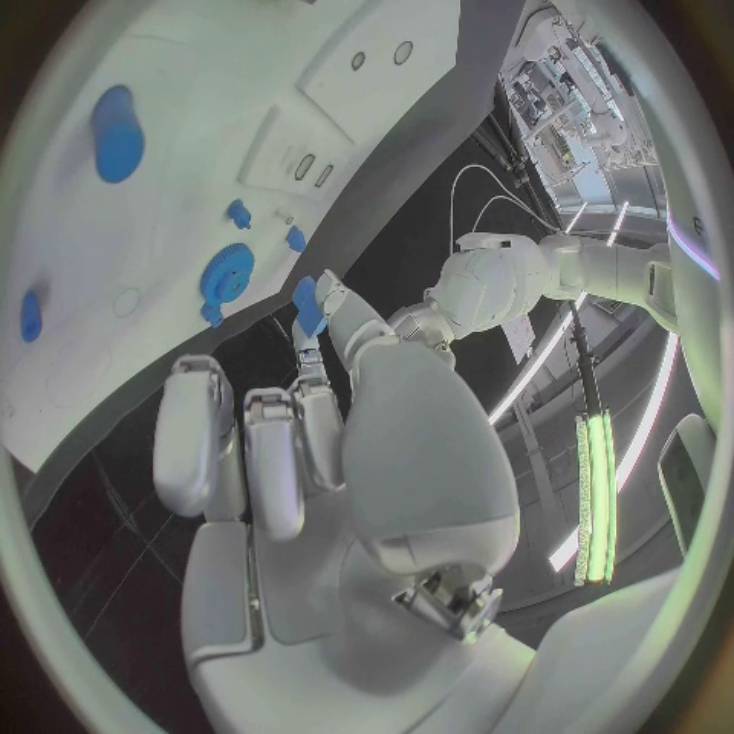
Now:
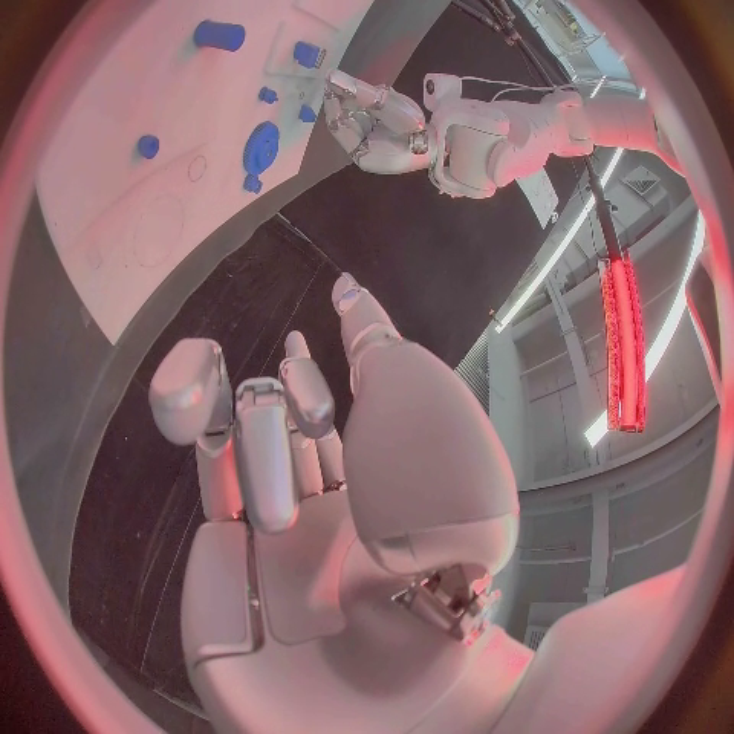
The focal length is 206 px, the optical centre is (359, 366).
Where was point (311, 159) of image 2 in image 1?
[294, 277]
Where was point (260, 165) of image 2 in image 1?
[223, 297]
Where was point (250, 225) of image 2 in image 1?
[208, 344]
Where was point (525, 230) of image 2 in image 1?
[500, 364]
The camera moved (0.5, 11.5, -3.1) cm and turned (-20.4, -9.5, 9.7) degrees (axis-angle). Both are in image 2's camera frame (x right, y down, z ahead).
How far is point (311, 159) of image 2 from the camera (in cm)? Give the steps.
Same point in image 1: (294, 277)
Lens distortion: too large to triangulate
Estimated depth ≈ 35.2 cm
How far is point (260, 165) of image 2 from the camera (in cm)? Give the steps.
Same point in image 1: (223, 297)
Lens distortion: too large to triangulate
Estimated depth ≈ 20.0 cm
